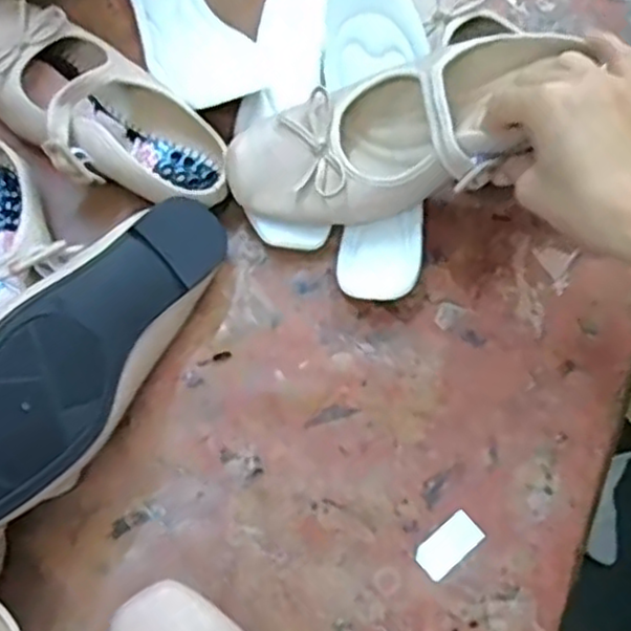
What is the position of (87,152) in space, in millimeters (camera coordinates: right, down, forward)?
(-152, -108, 496)

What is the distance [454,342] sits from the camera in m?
0.47

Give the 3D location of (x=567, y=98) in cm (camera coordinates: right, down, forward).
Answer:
(12.6, -10.8, 38.0)

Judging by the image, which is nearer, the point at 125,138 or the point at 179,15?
the point at 125,138

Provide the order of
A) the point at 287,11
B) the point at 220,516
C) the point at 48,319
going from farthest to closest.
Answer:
the point at 287,11, the point at 220,516, the point at 48,319

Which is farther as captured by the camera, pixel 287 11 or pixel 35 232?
pixel 287 11

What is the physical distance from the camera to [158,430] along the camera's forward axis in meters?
0.45

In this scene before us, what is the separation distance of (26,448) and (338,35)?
1.146 feet

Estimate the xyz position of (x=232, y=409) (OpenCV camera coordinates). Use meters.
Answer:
(-0.052, 0.058, 0.454)

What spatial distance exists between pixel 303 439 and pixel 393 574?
3.75 inches

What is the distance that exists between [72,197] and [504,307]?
1.026 ft

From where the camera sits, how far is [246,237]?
1.667 feet

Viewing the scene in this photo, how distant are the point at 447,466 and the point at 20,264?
0.28m

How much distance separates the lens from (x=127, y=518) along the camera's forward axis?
1.406ft

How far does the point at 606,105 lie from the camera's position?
1.255 feet

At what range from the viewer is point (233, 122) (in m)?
0.55

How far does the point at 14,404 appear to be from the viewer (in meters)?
0.37

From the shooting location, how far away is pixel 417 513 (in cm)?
43.3

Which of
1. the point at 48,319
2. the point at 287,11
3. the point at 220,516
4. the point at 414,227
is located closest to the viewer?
the point at 48,319

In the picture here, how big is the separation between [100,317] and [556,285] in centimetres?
29.4

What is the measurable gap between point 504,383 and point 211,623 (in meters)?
0.23

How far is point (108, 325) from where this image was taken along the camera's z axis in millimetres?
409

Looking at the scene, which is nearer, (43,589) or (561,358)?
(43,589)
